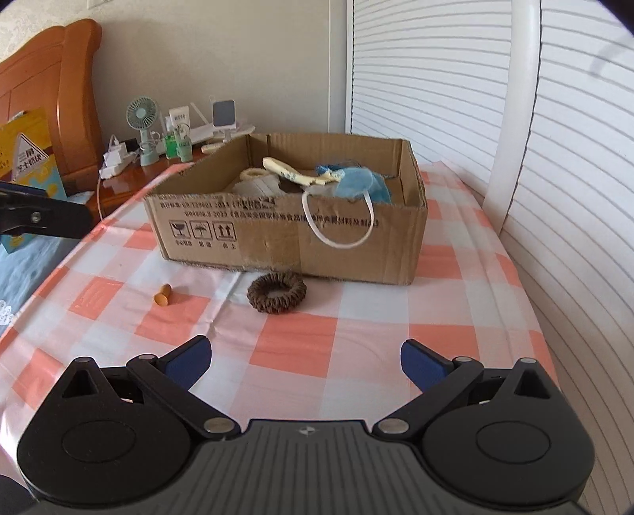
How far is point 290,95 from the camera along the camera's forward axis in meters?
0.918

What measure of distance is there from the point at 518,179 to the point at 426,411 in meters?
0.388

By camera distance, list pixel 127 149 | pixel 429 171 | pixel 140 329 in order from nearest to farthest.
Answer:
1. pixel 140 329
2. pixel 429 171
3. pixel 127 149

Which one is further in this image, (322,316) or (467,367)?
(322,316)

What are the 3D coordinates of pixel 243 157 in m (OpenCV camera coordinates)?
(-0.099, -0.180, 0.435)

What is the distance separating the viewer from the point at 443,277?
257 mm

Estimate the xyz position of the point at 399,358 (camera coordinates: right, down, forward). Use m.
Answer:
(0.066, 0.061, 0.196)

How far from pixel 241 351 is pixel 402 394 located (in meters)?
0.118

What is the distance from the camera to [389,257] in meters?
0.231

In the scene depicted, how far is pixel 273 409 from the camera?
0.173m

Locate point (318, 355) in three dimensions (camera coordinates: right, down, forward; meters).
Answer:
(0.009, 0.060, 0.205)

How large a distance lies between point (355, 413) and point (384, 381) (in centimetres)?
3.1

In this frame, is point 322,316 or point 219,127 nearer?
point 322,316

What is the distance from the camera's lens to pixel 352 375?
19.0 centimetres

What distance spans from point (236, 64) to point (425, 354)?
41.38 inches

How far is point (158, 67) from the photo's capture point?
73.3 centimetres

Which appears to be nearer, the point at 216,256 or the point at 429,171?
the point at 216,256

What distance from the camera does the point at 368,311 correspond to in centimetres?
23.4

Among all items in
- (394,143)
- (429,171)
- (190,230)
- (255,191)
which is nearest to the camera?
(190,230)

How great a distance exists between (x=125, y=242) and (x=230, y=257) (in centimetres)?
17.7

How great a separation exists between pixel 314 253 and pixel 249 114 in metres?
0.903

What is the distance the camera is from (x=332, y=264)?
0.815 feet

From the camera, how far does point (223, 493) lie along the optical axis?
0.035m
